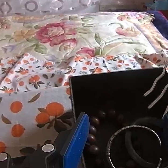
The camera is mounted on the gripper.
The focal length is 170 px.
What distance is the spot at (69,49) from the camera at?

85.6 centimetres from the camera.

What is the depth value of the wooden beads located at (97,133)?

I'd say 19.5 centimetres.

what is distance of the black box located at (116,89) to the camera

I'd say 21.3 centimetres.

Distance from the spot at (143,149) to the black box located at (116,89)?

8.3 centimetres or so.

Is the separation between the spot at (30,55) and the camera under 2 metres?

Yes.

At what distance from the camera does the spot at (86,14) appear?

Its depth is about 120.4 centimetres.

